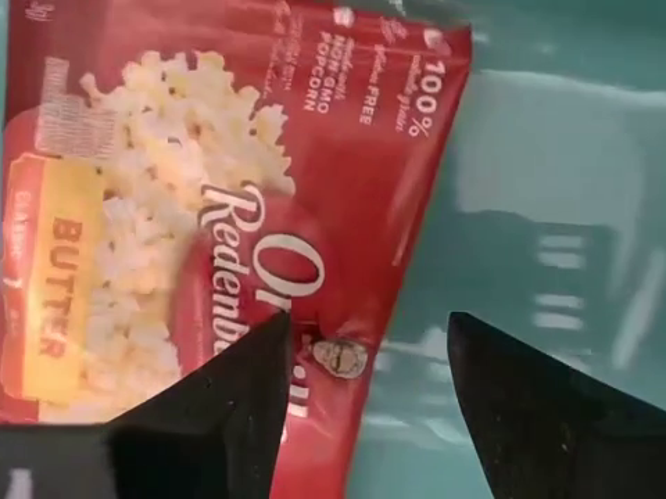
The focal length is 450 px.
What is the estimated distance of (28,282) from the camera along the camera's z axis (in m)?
0.109

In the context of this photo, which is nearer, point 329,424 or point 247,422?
point 247,422

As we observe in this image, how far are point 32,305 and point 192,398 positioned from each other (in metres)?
0.071

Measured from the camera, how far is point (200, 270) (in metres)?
0.106

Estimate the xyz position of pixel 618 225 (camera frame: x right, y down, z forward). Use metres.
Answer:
(0.069, -0.006, 0.108)

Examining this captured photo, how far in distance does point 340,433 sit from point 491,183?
0.071m

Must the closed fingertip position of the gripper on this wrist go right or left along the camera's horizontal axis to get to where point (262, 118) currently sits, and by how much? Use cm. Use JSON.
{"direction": "left", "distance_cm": 2.6}

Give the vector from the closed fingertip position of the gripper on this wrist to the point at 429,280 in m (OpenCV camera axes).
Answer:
(0.015, -0.011, 0.009)

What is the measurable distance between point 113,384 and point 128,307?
21mm

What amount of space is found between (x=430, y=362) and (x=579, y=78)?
0.079 metres

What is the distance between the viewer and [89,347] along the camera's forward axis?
0.363 ft

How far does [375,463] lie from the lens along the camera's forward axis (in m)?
0.131

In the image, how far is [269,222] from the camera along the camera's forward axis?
10.2 cm

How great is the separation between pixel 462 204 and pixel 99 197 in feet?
0.286

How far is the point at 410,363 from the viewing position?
0.405 feet

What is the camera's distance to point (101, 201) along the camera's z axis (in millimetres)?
105

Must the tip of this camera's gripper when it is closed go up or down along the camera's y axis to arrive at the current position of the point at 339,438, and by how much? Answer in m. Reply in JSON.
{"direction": "down", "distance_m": 0.027}

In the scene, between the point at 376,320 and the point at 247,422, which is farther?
the point at 376,320

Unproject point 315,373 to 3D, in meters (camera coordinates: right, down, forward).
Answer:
(-0.004, 0.029, 0.106)

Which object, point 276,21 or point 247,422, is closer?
point 247,422

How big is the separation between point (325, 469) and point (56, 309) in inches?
3.03

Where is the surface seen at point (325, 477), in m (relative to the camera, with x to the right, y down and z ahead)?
(-0.002, 0.057, 0.112)

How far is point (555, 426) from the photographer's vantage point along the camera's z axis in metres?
0.065

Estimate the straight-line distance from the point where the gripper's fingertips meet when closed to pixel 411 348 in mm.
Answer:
19

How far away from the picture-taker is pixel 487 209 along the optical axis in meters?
0.112
